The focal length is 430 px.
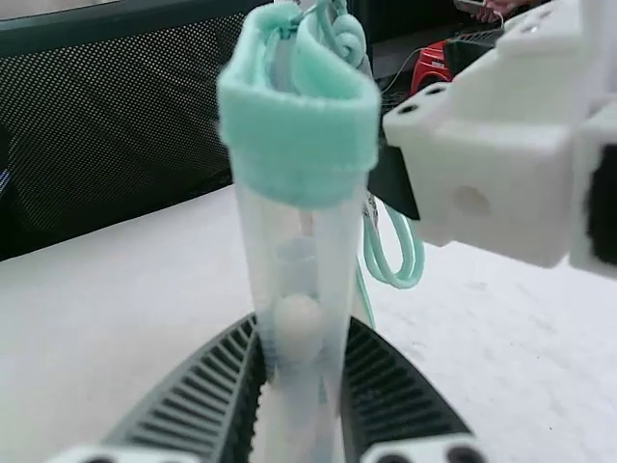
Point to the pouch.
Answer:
(300, 242)

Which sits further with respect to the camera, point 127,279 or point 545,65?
point 127,279

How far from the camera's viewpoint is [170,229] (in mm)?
415

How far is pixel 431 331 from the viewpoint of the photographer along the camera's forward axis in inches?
11.38

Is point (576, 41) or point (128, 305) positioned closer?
point (576, 41)

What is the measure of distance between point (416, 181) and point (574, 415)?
7.98 inches

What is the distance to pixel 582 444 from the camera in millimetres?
223

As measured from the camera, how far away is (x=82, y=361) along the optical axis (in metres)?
0.304

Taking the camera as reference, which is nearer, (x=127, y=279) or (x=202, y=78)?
(x=127, y=279)

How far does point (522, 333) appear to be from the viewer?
0.920ft

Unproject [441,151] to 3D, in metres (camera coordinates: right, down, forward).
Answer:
(0.030, -0.019, 0.100)

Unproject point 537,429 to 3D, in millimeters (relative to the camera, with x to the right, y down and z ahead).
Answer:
(121, 105, 232)

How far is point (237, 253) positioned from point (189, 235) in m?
0.058

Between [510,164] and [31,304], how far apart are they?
38.6 centimetres

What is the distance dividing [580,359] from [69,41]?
0.508m

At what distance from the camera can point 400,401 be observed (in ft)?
0.305

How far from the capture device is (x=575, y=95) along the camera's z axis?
8.3cm

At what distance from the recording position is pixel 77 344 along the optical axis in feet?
1.038
